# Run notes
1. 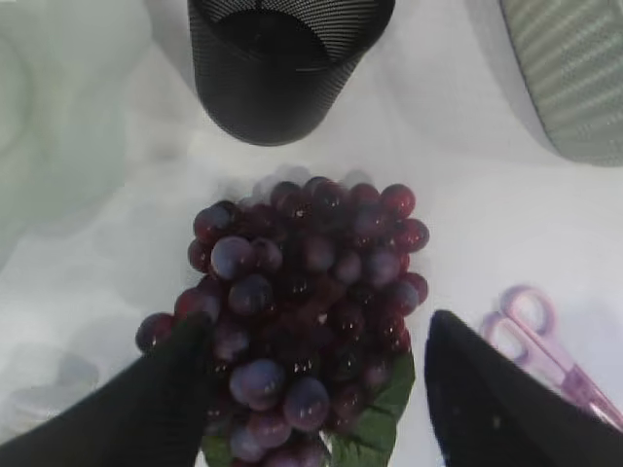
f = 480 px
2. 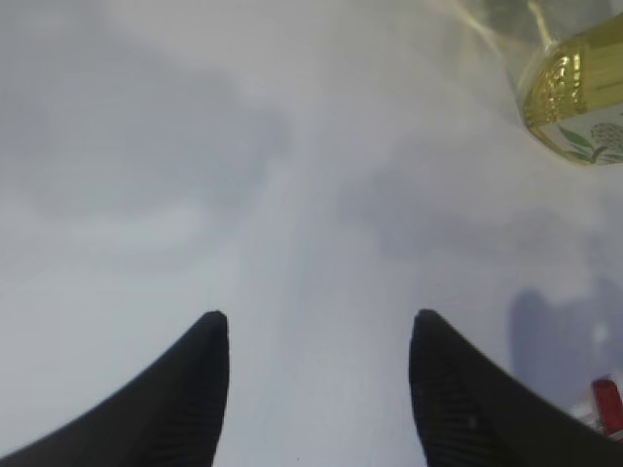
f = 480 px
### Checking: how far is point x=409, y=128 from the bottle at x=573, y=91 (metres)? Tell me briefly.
About 0.076 m apart.

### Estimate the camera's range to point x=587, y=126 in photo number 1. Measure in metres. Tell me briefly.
Roughly 0.269 m from the viewpoint.

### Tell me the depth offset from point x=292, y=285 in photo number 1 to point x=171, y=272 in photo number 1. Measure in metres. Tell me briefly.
It's 0.042 m deeper.

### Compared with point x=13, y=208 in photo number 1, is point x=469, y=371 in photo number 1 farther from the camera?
No.

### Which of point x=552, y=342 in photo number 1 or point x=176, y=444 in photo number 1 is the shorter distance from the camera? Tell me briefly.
Point x=176, y=444 in photo number 1 is closer.

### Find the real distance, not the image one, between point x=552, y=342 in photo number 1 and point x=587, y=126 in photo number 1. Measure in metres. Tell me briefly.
It comes to 0.127 m.

